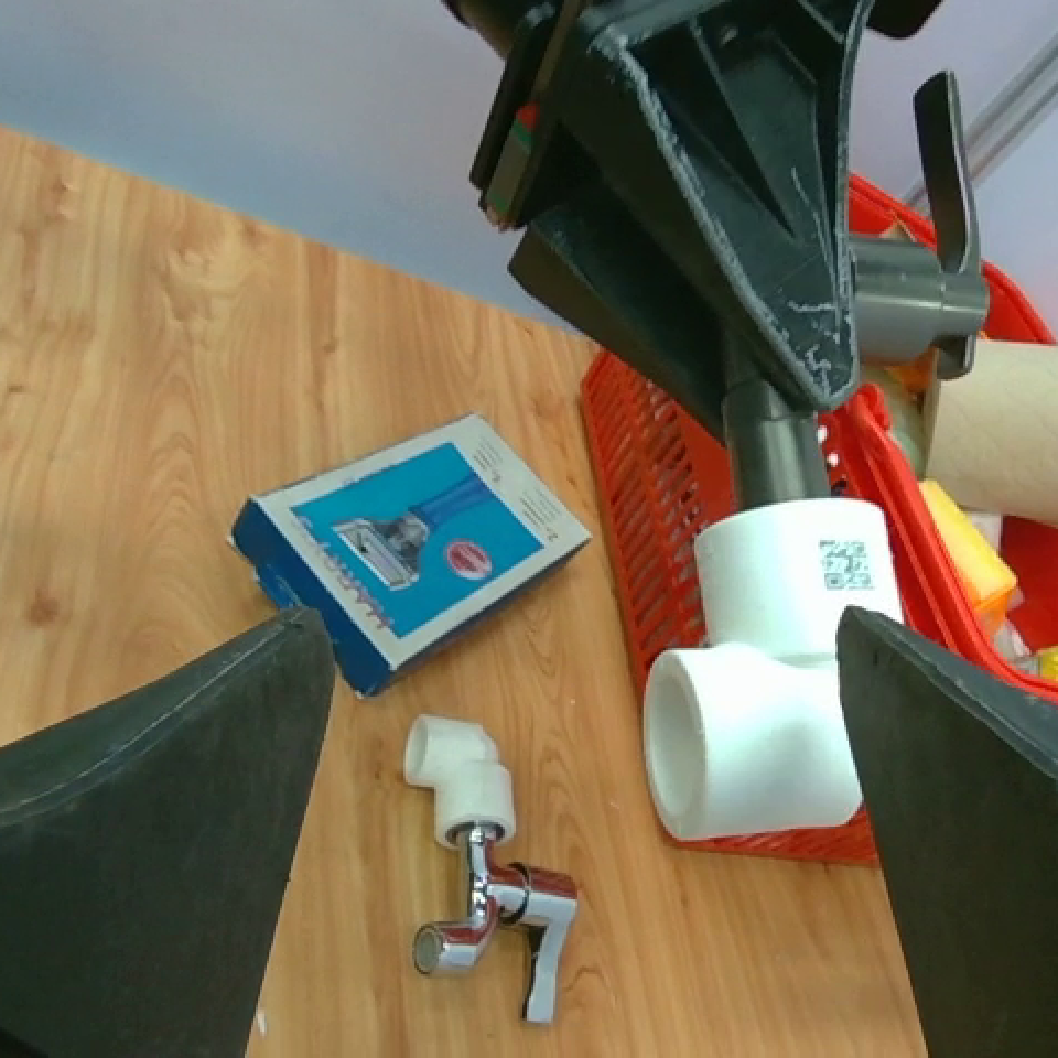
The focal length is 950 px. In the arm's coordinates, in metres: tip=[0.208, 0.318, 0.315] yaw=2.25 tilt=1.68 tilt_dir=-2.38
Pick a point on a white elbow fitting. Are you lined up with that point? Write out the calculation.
White elbow fitting: at (741, 710)
Going straight down, the gripper lands: below the image
Error right in the image: about 0.038 m
Error up in the image: about 0.000 m
Image right, in the arm's axes = (cos(yaw), sin(yaw)) = (cos(2.25), sin(2.25)) = (-0.628, 0.778)
Image up, in the arm's axes = (-sin(yaw), cos(yaw)) = (-0.778, -0.628)
Move = error right * image right + error up * image up = 0.038 * (-0.628, 0.778) + 0.000 * (-0.778, -0.628) = (-0.024, 0.030) m
Goal = tip + move = (0.208, 0.318) + (-0.024, 0.030) = (0.184, 0.348) m
Distance to move = sqrt((-0.024)^2 + 0.030^2) = 0.038 m
Lined up (within 0.02 m)? 0.038 >= 0.02, so no
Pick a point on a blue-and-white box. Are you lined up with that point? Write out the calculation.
Blue-and-white box: at (417, 534)
Going straight down, the gripper lands: below the image
Error right in the image: about 0.061 m
Error up in the image: about 0.285 m
Image right, in the arm's axes = (cos(yaw), sin(yaw)) = (cos(2.25), sin(2.25)) = (-0.628, 0.778)
Image up, in the arm's axes = (-sin(yaw), cos(yaw)) = (-0.778, -0.628)
Move = error right * image right + error up * image up = 0.061 * (-0.628, 0.778) + 0.285 * (-0.778, -0.628) = (-0.260, -0.132) m
Goal = tip + move = (0.208, 0.318) + (-0.260, -0.132) = (-0.052, 0.186) m
Distance to move = sqrt((-0.260)^2 + (-0.132)^2) = 0.292 m
Lined up (within 0.02 m)? 0.292 >= 0.02, so no
